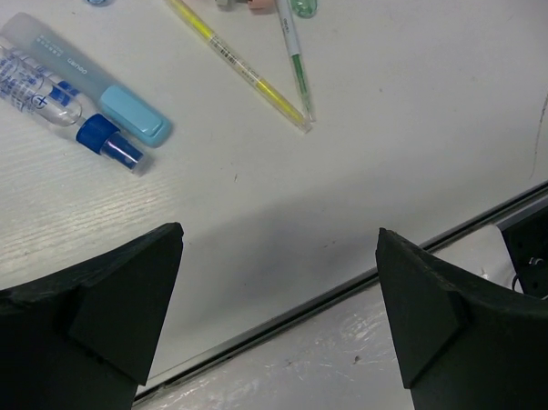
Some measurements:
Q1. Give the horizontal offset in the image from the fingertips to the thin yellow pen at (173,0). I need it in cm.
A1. 8.3 centimetres left

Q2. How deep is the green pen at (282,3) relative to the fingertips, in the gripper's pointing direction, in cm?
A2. 21.4 centimetres

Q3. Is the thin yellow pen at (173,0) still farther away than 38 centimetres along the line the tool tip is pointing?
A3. no

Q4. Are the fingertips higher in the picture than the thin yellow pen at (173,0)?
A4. no

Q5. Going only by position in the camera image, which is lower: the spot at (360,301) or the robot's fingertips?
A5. the spot at (360,301)

